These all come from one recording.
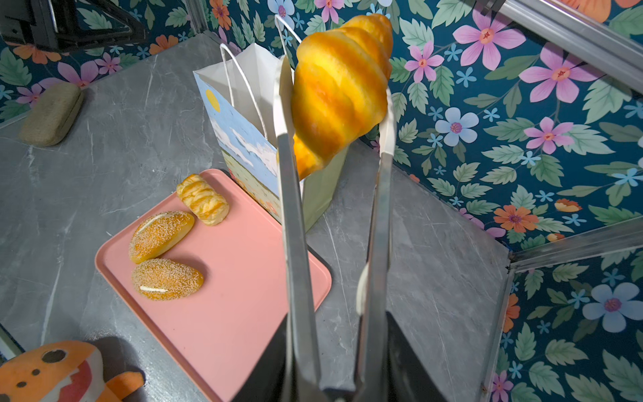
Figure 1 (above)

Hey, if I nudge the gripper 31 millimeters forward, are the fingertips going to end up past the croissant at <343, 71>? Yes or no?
No.
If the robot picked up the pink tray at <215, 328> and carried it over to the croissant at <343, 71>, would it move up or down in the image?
Up.
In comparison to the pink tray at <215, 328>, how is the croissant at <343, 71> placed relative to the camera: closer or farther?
Closer.
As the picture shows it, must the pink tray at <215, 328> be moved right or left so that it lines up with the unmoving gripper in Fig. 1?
Right.
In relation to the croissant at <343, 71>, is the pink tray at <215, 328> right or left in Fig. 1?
Left.
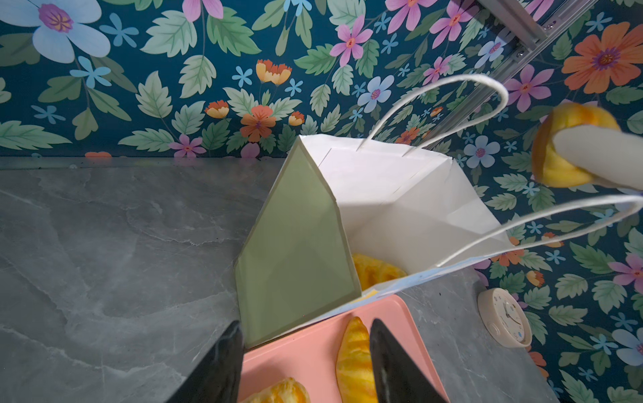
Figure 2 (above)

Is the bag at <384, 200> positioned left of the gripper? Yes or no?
No.
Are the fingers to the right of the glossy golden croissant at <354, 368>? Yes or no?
No.
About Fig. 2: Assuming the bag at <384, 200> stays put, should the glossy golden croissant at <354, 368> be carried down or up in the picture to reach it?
Up.
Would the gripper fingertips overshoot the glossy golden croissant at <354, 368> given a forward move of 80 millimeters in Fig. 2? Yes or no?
No.
